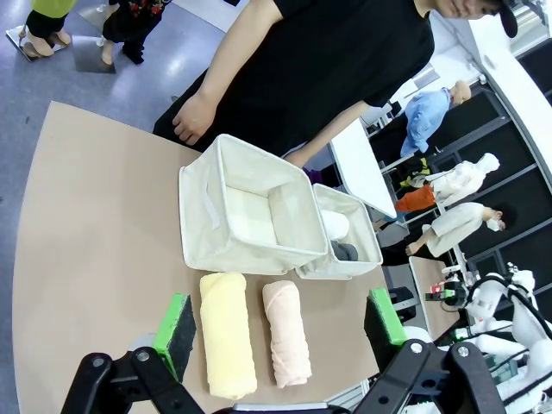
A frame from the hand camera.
the white towel at 335,226 depth estimate = 892 mm.
sensor-to-table at 96,250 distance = 424 mm.
the surface at 258,286 z distance from camera = 653 mm.
the empty basket at 216,216 range from camera = 518 mm.
the surface at 228,375 distance from viewpoint = 432 mm.
measured depth of the surface at 305,134 = 831 mm.
distance from camera to the surface at 402,151 = 2478 mm.
